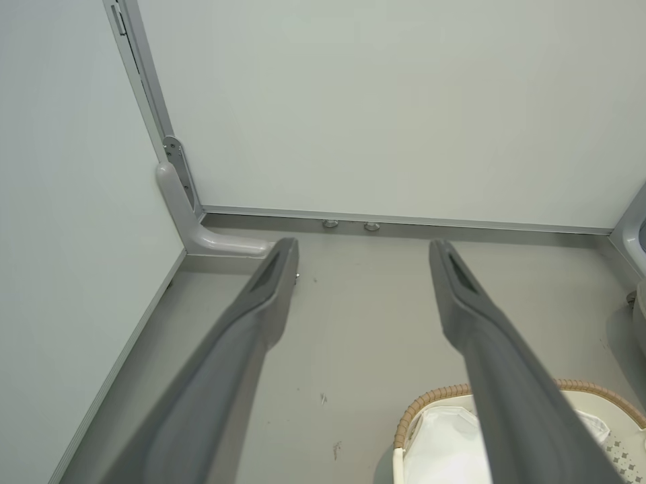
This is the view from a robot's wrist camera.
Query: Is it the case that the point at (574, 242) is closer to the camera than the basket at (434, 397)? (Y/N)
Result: N
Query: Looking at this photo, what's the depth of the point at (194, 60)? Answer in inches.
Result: 23.7 in
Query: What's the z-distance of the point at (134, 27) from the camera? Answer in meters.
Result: 0.577 m
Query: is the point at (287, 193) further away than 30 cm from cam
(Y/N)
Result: Y
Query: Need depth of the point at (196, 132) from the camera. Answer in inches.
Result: 27.3 in
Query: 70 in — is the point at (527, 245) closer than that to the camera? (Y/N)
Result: Y
